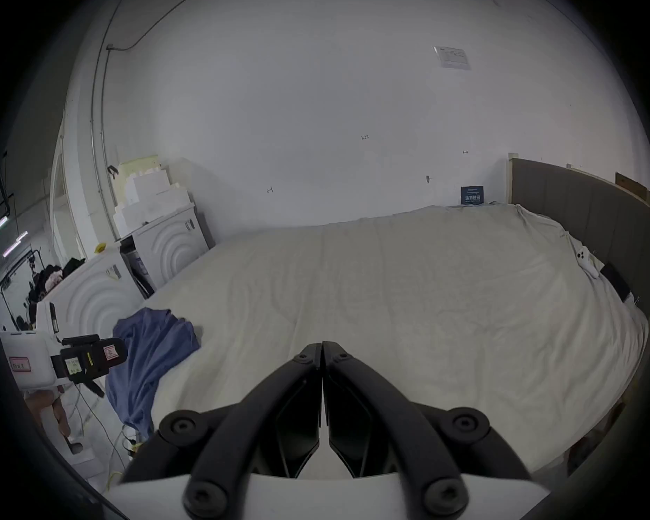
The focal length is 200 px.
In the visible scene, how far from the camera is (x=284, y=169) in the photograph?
113.4cm

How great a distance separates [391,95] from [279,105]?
65.3 centimetres

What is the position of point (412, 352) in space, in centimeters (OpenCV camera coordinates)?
(16.7, 17.9, 33.3)

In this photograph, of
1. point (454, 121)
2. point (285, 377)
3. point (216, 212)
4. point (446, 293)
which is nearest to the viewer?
point (285, 377)

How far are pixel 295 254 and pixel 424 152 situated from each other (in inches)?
36.44

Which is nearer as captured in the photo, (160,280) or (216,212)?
(160,280)

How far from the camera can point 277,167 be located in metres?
1.13

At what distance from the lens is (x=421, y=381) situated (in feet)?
0.91

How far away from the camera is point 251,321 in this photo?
0.50 meters

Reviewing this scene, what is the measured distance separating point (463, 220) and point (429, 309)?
62.8cm

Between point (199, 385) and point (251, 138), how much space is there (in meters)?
1.29

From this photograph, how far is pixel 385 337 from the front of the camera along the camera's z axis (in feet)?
1.25

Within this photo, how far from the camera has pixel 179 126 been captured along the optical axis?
102.3cm

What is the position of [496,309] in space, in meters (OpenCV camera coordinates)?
(0.403, 0.118, 0.344)

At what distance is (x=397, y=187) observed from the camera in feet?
3.53

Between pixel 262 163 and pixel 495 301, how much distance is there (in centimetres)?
133.1

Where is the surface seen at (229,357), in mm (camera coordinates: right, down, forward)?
(-224, 229, 397)

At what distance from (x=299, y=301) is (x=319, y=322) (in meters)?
0.11

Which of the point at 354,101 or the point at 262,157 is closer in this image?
the point at 354,101

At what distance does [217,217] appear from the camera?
137.3 cm

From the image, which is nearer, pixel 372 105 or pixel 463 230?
pixel 463 230

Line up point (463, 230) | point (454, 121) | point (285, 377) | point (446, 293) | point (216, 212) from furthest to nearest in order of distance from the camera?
point (216, 212) → point (454, 121) → point (463, 230) → point (446, 293) → point (285, 377)

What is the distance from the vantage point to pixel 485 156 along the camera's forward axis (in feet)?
2.80
